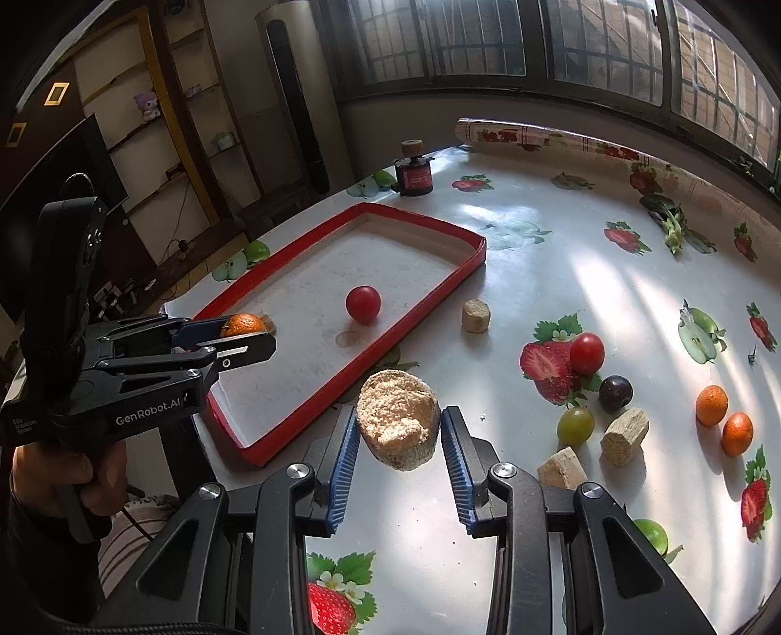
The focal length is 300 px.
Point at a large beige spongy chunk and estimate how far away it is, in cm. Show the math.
Location: (397, 419)
Opposite edges: (356, 414), (438, 426)
Span in the image = sqrt((438 - 356)^2 + (426 - 414)^2) = 83 px
Physical span: about 3.2 cm
Depth = focal length * physical span / span in the image = 300 * 3.2 / 83 = 11.6 cm
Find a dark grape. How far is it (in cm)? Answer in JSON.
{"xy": [615, 392], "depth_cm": 17.0}
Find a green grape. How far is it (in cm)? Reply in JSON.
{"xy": [575, 425], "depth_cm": 16.3}
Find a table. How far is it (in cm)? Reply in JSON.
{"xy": [521, 285], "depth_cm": 28.0}
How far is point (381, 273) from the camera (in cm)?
32.2
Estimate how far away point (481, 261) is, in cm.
30.0
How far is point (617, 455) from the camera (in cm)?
15.1
